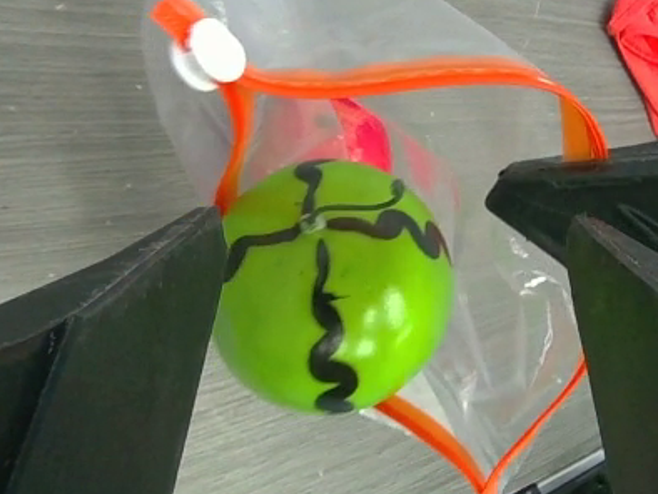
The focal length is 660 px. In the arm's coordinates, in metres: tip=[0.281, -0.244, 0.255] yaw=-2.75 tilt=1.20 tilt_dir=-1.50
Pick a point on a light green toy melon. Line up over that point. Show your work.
Light green toy melon: pixel (334, 306)
Going straight down, the gripper lands at: (270, 237)
Gap right in the picture ≈ 0.012 m
Gap up in the picture ≈ -0.019 m
Picture right, in the arm's axes = (cos(yaw), sin(yaw)) = (cos(-2.75), sin(-2.75)) = (-0.924, -0.382)
Picture up, in the arm's axes = (-sin(yaw), cos(yaw)) = (0.382, -0.924)
Move = gap right × picture right + gap up × picture up = 0.012 × (-0.924, -0.382) + (-0.019) × (0.382, -0.924) = (-0.018, 0.013) m
Goal = tip + move = (0.281, -0.244) + (-0.018, 0.013) = (0.263, -0.231) m
Length of the move = √((-0.018)² + 0.013²) = 0.022 m
Lined up already (within 0.02 m)? 0.022 ≥ 0.02, so no
